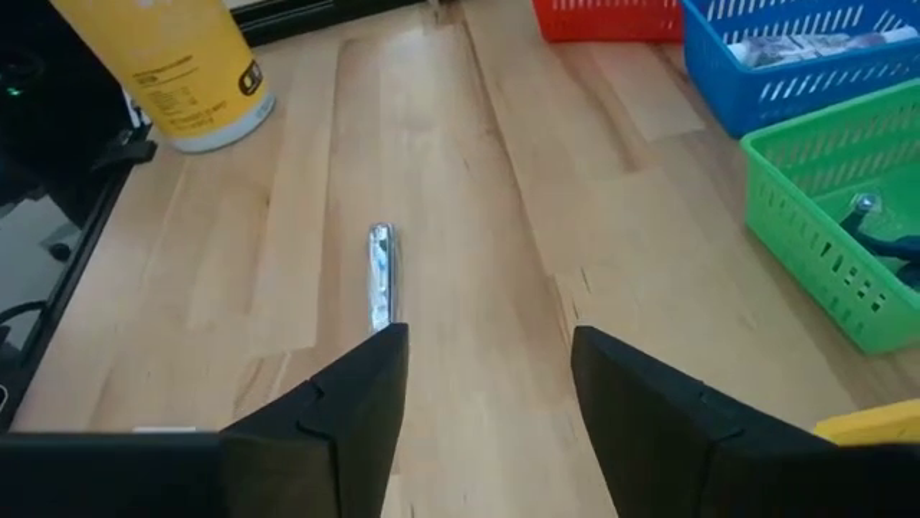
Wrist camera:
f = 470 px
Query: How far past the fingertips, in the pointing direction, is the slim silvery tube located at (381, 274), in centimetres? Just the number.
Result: 16.7
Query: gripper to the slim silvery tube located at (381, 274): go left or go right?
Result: left
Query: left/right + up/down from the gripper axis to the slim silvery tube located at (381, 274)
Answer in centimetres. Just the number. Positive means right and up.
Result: -5.6, -5.1
